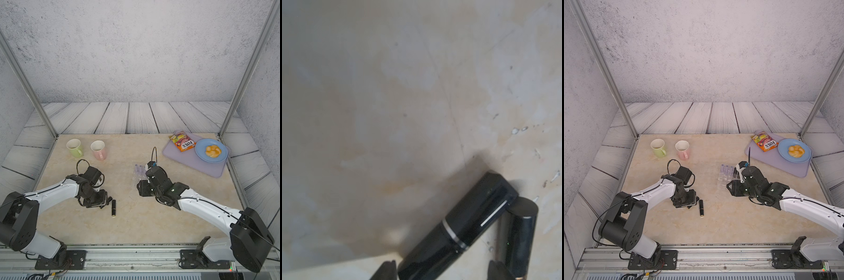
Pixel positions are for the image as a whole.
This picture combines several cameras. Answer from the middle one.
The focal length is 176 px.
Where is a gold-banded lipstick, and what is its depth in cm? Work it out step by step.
Location: (518, 239)
Endpoints: (507, 239), (532, 243)
Apparent size = sqrt((532 - 507)^2 + (243 - 239)^2) = 25 px
Physical size: about 1.5 cm
Depth = focal length * physical size / apparent size = 176 * 1.5 / 25 = 10.6 cm
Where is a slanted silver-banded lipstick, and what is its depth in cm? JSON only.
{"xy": [460, 231], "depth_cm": 9.2}
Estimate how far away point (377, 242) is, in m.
0.097
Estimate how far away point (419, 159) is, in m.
0.086
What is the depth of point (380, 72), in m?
0.069
